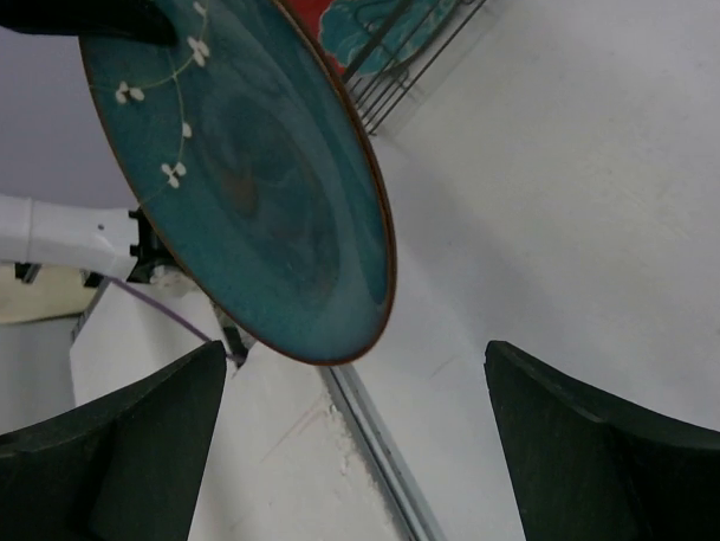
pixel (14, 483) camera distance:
2 inches
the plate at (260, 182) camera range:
9 inches
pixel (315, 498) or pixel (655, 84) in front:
Pixel (655, 84)
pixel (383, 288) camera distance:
7 inches
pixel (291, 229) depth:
9 inches
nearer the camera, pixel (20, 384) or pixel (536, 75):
Pixel (536, 75)
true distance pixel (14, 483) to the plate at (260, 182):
7 inches
